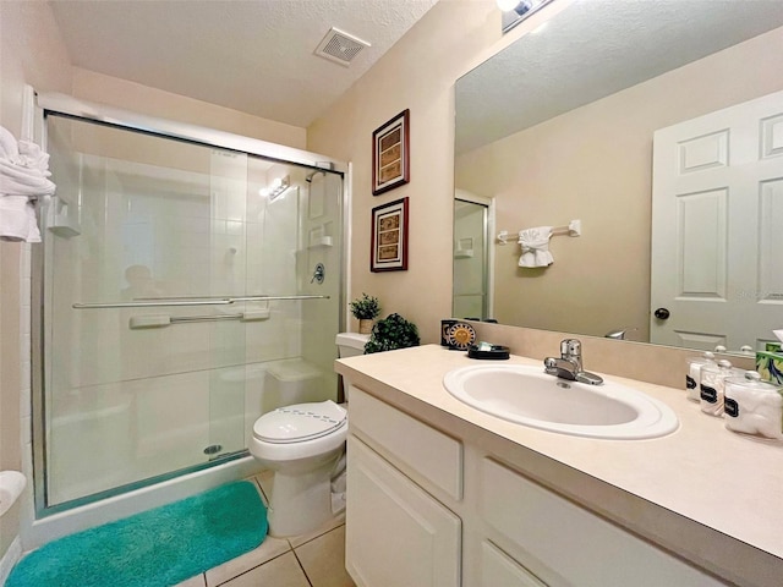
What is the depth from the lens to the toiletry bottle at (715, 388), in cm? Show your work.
Edge pixels: (722, 359), (709, 415)
Actual size across the view ≈ 11.2 cm
Size in the image = √((722 - 709)² + (415 - 359)²) = 57 px
Focal length ≈ 310 px
Distance = focal length · actual size / size in the image = 310 · 11.2 / 57 = 60.9 cm
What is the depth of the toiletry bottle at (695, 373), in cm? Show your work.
Edge pixels: (708, 351), (689, 399)
Actual size across the view ≈ 11.4 cm
Size in the image = √((708 - 689)² + (399 - 351)²) = 52 px
Distance = focal length · actual size / size in the image = 310 · 11.4 / 52 = 68.0 cm
